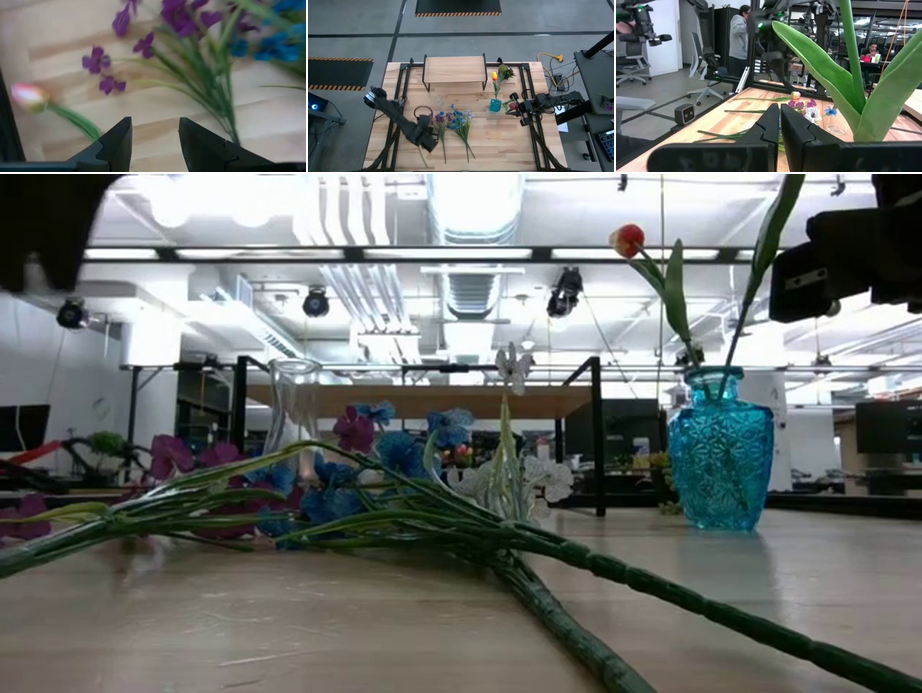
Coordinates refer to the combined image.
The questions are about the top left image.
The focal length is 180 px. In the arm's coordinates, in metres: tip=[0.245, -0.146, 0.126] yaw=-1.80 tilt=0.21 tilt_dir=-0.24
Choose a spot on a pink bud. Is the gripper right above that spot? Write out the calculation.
Pink bud: at (28, 96)
Going straight down, the gripper lands at: (147, 91)
Offset right in the image: about -0.160 m
Offset up in the image: about -0.002 m
Image right, in the arm's axes = (cos(yaw), sin(yaw)) = (cos(-1.80), sin(-1.80)) = (-0.227, -0.974)
Image up, in the arm's axes = (-sin(yaw), cos(yaw)) = (0.974, -0.227)
Move = offset right * image right + offset up * image up = -0.160 * (-0.227, -0.974) + (-0.002) * (0.974, -0.227) = (0.034, 0.156) m
New position = tip + move = (0.245, -0.146) + (0.034, 0.156) = (0.279, 0.010) m
Length of the move = sqrt(0.034^2 + 0.156^2) = 0.160 m
Lined up (within 0.02 m)? 0.160 >= 0.02, so no
